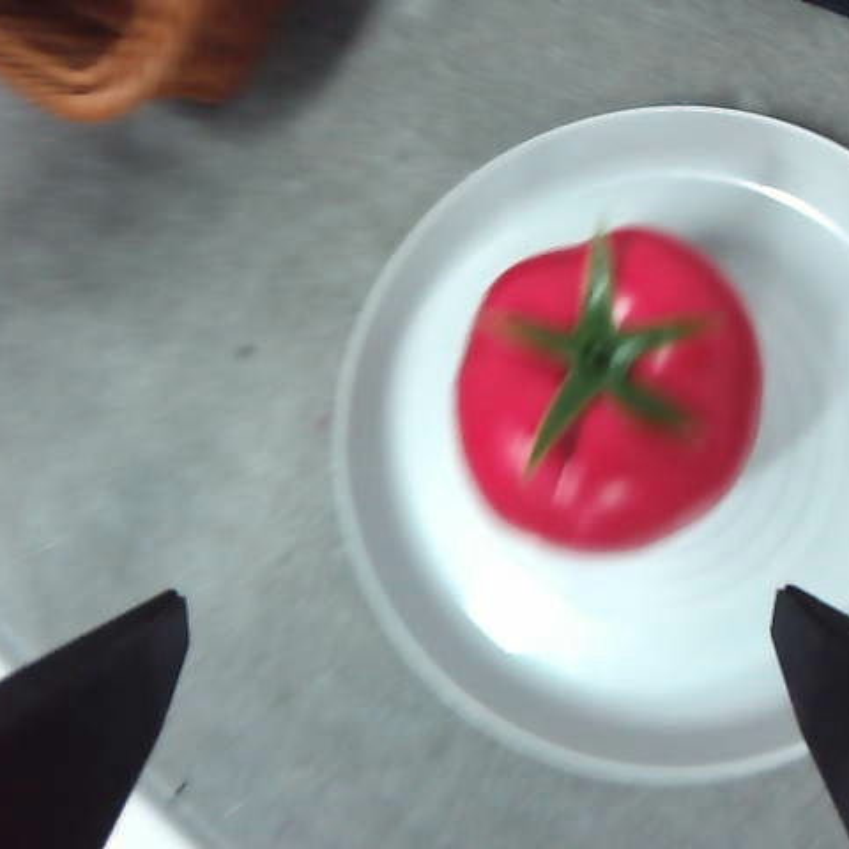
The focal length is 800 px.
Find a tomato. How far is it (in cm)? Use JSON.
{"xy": [609, 379], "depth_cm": 17.5}
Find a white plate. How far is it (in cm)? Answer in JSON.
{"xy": [628, 667], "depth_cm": 23.1}
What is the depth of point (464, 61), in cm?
27.3
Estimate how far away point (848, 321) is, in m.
0.218
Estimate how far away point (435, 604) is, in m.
0.249
